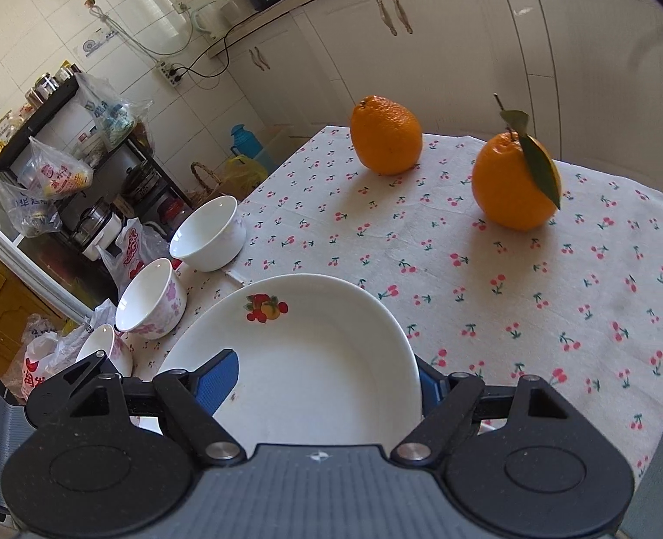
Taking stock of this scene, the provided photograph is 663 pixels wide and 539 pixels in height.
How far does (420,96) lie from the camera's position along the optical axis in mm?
974

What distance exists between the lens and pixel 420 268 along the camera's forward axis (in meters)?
0.268

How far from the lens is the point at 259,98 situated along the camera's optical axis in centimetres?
164.6

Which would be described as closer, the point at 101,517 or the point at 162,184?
the point at 101,517

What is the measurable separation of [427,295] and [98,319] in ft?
3.027

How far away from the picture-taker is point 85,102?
90.6 centimetres

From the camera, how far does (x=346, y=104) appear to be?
4.137 ft

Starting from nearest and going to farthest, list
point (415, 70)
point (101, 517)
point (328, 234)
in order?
point (101, 517), point (328, 234), point (415, 70)

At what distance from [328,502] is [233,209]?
0.388 m

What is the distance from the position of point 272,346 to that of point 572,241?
0.807 ft

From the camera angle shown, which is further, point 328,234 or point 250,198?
point 250,198

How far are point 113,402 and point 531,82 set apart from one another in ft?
3.242

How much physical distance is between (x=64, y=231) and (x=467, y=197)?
1686 mm

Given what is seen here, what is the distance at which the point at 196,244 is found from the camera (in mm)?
417

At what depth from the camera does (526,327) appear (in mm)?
196

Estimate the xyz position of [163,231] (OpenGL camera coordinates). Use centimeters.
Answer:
(-81.5, 19.0, -142.2)

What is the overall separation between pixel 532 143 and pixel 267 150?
1.662m

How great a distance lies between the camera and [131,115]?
1008 millimetres

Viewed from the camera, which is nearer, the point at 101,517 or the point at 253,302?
the point at 101,517

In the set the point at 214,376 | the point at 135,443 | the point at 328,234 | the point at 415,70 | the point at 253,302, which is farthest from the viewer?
the point at 415,70

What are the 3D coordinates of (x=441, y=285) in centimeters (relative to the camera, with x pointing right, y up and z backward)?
(8.8, -1.2, -24.9)

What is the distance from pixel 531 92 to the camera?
26.16 inches

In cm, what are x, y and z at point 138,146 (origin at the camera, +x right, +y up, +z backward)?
(-84.7, 55.6, -118.0)
